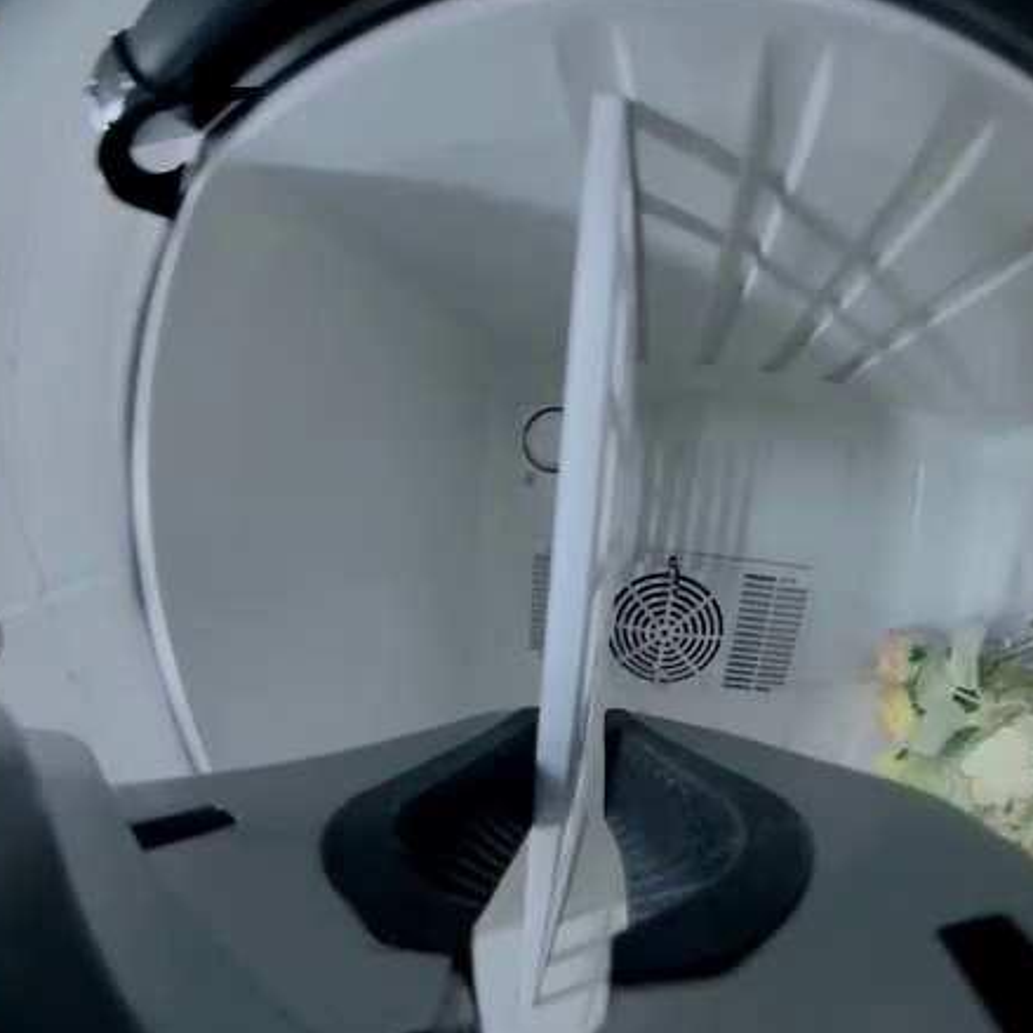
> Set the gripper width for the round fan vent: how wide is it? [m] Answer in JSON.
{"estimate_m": 0.081}
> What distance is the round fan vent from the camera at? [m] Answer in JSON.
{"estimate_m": 0.240}
